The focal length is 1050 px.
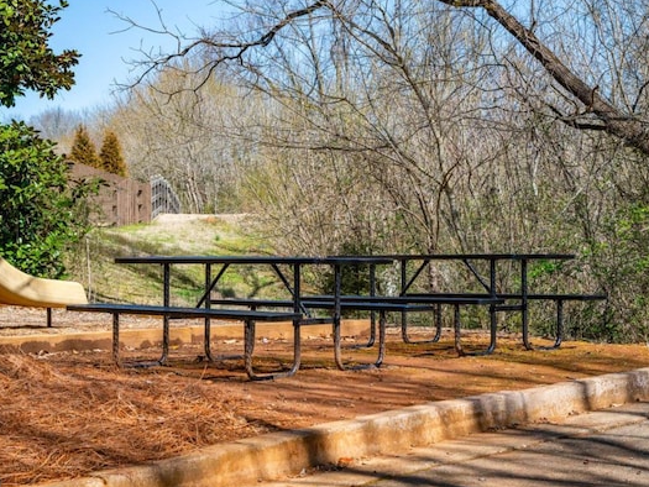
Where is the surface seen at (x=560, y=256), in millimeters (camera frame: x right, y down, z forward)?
(2072, 114, 9235)

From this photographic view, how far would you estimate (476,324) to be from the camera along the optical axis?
1351 cm

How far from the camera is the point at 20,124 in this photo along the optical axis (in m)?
14.2

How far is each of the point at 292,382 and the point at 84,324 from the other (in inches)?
228

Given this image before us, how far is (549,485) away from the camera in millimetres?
4890

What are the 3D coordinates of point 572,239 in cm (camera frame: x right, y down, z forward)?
(295, -5, 1251)

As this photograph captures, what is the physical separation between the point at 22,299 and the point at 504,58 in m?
6.04

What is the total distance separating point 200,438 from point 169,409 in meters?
0.57

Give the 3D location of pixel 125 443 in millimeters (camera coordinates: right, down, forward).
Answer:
(-927, 930, 4890)

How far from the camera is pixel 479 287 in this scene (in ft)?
45.6

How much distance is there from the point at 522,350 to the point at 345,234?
574 centimetres

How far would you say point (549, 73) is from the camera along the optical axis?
40.8 ft

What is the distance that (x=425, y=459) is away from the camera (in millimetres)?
5465

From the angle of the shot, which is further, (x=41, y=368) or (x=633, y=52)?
(x=633, y=52)

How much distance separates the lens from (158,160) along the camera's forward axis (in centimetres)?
4266

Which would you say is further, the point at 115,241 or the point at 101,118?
the point at 101,118

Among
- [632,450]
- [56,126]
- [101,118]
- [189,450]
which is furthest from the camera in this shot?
[56,126]

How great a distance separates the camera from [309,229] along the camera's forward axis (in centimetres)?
1605

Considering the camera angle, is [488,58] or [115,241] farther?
[115,241]

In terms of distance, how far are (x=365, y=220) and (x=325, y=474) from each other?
33.4 ft

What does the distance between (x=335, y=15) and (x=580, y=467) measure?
861cm

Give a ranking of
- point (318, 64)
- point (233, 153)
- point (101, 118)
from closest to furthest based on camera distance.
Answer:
point (318, 64) < point (233, 153) < point (101, 118)

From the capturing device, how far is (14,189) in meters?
13.9
